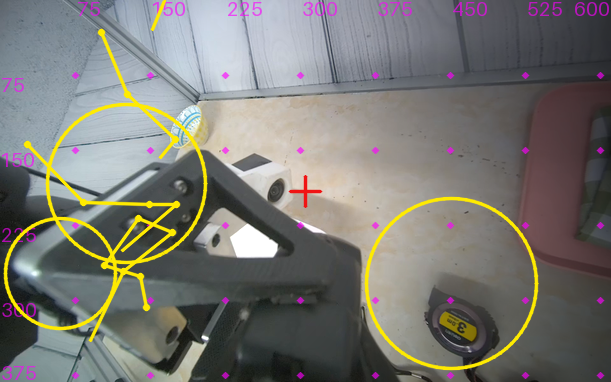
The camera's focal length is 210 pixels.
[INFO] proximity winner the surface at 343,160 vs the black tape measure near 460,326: the black tape measure near 460,326
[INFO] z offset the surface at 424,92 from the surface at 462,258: 0.081 m
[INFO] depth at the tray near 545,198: 0.265 m
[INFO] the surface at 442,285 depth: 0.289 m
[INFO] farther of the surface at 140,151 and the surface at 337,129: the surface at 140,151
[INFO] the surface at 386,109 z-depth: 0.390 m
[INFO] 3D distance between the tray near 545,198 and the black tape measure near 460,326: 0.184 m
